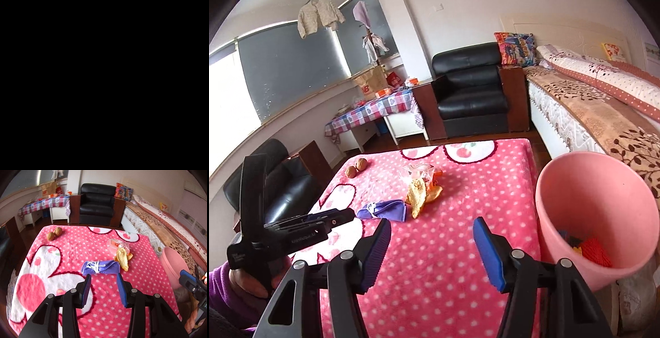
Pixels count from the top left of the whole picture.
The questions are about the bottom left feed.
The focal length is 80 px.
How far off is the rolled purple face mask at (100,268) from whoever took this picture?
188 mm
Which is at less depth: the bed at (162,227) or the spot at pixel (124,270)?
The spot at pixel (124,270)
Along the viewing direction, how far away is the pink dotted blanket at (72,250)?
237 mm
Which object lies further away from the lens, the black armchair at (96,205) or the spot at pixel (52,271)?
The black armchair at (96,205)
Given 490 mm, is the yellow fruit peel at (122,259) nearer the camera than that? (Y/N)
Y
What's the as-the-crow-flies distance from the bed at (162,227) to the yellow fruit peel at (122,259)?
700 mm
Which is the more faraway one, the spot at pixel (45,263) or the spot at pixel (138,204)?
The spot at pixel (138,204)
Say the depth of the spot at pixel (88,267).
186 mm
